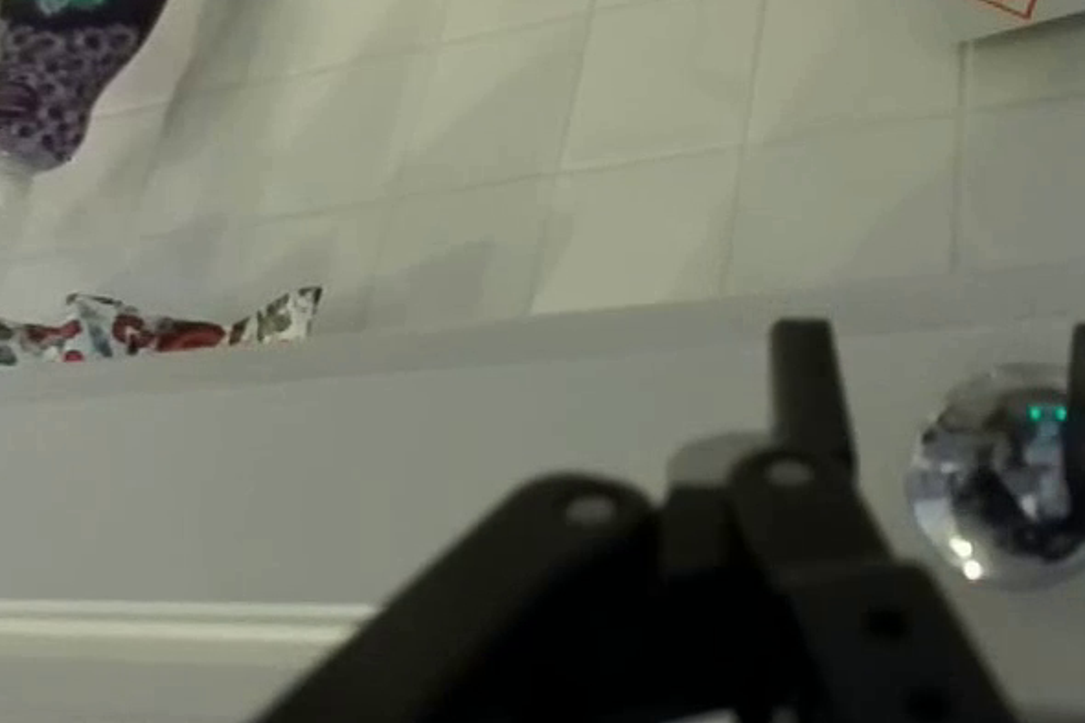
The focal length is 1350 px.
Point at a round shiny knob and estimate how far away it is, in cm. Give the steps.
Location: (1003, 514)
Opposite edges: (967, 381), (1029, 583)
Size in pixels = √((1029 - 967)² + (583 - 381)²) = 211 px
Real size ≈ 3.0 cm
Distance from the camera = focal length × real size / size in pixels = 1350 × 3.0 / 211 = 19.2 cm
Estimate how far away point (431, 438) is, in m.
0.252
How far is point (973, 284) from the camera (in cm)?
22.0
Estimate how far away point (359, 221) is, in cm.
79.6
